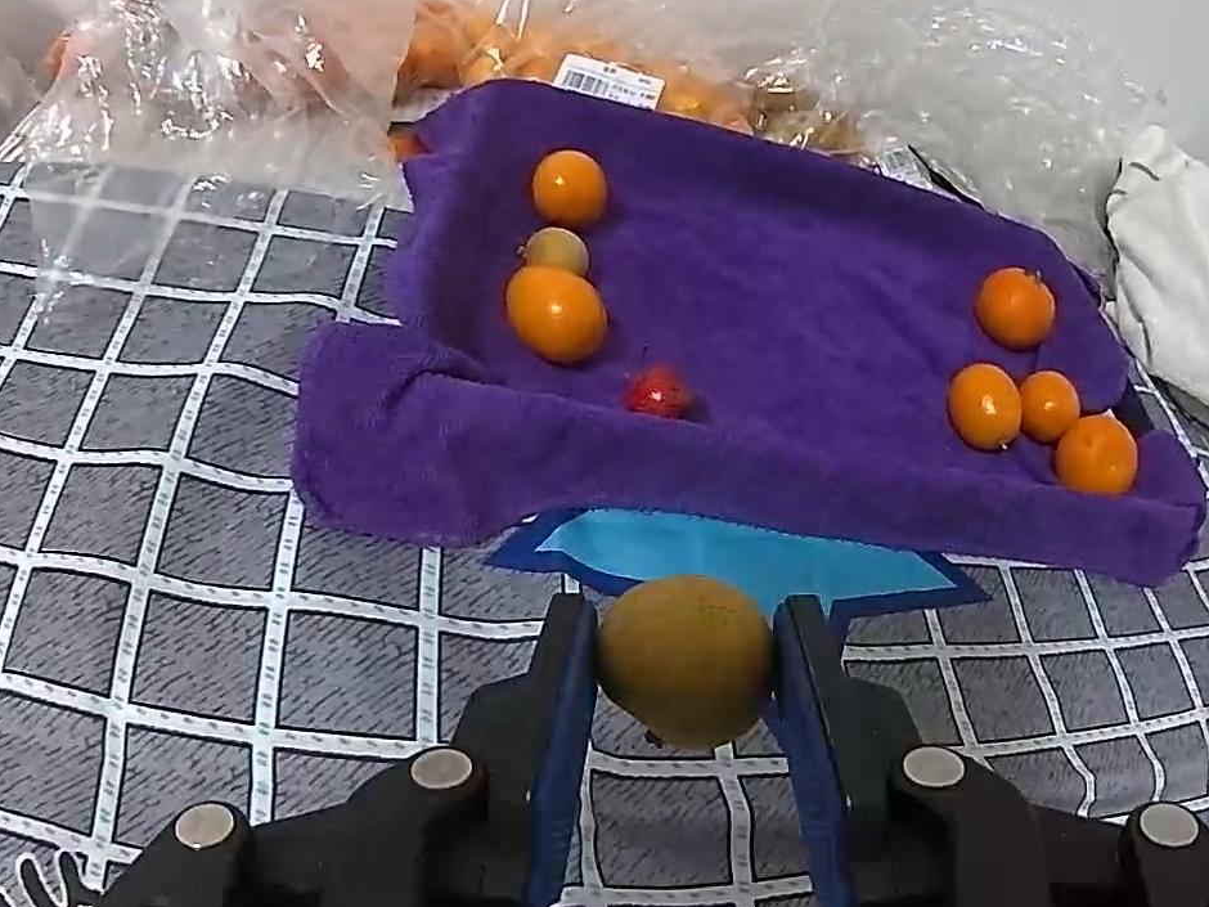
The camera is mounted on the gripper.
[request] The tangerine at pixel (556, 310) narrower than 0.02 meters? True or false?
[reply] False.
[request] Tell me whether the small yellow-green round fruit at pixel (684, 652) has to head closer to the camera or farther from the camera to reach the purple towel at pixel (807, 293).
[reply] farther
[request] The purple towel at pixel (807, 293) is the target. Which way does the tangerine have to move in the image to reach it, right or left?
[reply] right
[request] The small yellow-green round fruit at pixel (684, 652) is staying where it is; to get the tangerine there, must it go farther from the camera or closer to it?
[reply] closer
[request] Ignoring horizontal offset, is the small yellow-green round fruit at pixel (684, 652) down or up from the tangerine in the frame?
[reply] down
